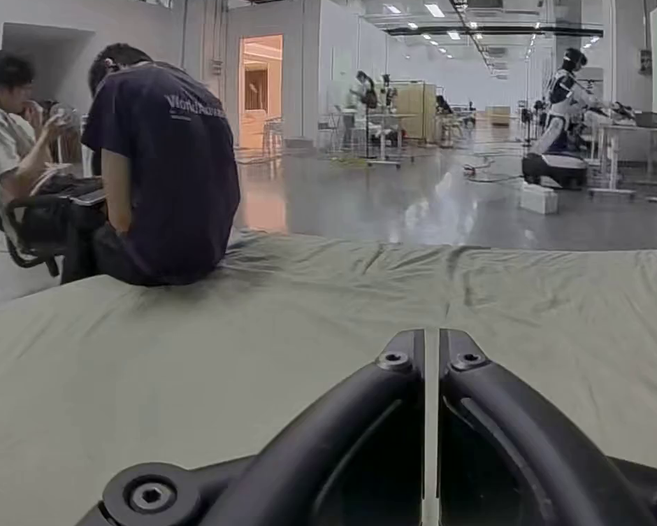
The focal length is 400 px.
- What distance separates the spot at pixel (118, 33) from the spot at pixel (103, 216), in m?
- 6.941m.
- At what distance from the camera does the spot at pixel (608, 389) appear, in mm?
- 442mm.
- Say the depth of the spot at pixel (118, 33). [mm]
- 5880mm.
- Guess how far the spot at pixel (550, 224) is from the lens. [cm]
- 264.7cm.
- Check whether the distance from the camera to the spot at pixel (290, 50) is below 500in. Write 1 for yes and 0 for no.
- 1
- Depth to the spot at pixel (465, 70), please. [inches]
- 252.1in.
